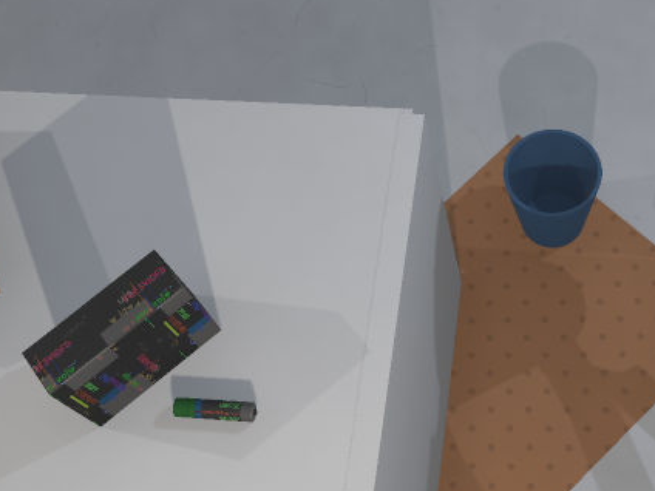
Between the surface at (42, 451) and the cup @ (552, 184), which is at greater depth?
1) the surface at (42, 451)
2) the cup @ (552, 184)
2) the cup @ (552, 184)
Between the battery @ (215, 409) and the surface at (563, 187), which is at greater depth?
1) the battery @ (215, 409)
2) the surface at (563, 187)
2) the surface at (563, 187)
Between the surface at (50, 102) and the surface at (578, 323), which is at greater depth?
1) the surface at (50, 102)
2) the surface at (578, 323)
2) the surface at (578, 323)
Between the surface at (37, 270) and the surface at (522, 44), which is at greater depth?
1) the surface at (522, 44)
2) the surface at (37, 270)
1) the surface at (522, 44)
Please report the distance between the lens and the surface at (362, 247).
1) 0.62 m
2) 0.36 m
1) 0.62 m
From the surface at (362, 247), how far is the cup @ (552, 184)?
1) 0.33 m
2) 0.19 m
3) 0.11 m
1) 0.33 m
